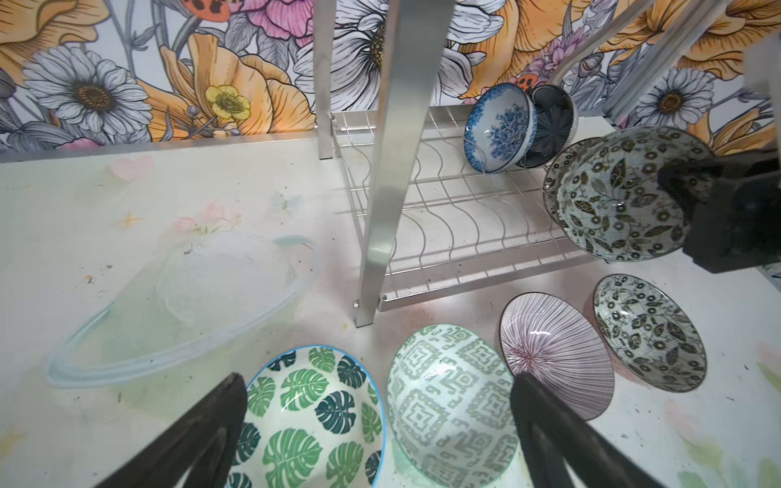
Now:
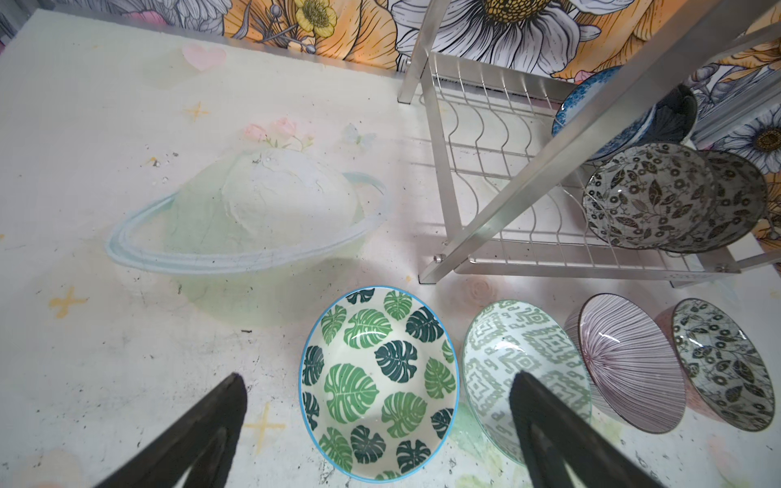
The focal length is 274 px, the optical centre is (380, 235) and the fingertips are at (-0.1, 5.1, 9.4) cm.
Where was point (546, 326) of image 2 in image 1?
[470, 341]
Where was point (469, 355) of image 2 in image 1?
[408, 387]
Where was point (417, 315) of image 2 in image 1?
[342, 365]
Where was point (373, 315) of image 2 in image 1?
[306, 374]
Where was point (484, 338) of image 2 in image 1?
[421, 366]
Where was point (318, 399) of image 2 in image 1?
[252, 475]
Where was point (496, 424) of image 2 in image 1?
[441, 451]
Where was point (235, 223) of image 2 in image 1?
[171, 317]
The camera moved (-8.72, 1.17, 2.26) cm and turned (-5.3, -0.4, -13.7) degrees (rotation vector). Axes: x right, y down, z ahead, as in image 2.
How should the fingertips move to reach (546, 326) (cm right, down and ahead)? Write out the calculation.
Match in image 1: (470, 341)
Lens distortion: small
Without the rotation = (470, 341) rotated by (5.3, 0.4, 13.7) degrees = (445, 331)
Parallax in x = 445 − 546 = -101 px
Pixels from centre = 445 − 380 = 65 px
Depth = (focal length × move right − pixels from centre × move ahead) ÷ parallax = (274 × (-8.72) − 65 × 2.26) ÷ (-101) = (-2389.28 − 146.9) ÷ (-101) = -2536.18 ÷ (-101) = 25.1 cm
Right of the camera ≈ 15.2 cm
Down from the camera ≈ 7.9 cm
From the fingertips = (right, down, depth) − fingertips = (15.2, 7.9, 25.1) − (-0.1, 5.1, 9.4) = (15.3, 2.8, 15.7) cm
Would closing now pinch that exact spot? no
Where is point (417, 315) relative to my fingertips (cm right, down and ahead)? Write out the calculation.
Match in image 1: (342, 365)
Lens distortion: small
Without the rotation = (342, 365) rotated by (5.3, 0.4, 13.7) degrees = (320, 323)
Parallax in x = 320 − 417 = -97 px
Pixels from centre = 320 − 380 = -60 px
Depth = (focal length × move right − pixels from centre × move ahead) ÷ parallax = (274 × (-8.72) − (-60) × 2.26) ÷ (-97) = (-2389.28 − (-135.6)) ÷ (-97) = -2253.68 ÷ (-97) = 23.2 cm
Right of the camera ≈ 3.2 cm
Down from the camera ≈ 6.4 cm
From the fingertips = (right, down, depth) − fingertips = (3.2, 6.4, 23.2) − (-0.1, 5.1, 9.4) = (3.3, 1.3, 13.8) cm
Would closing now pinch that exact spot? no
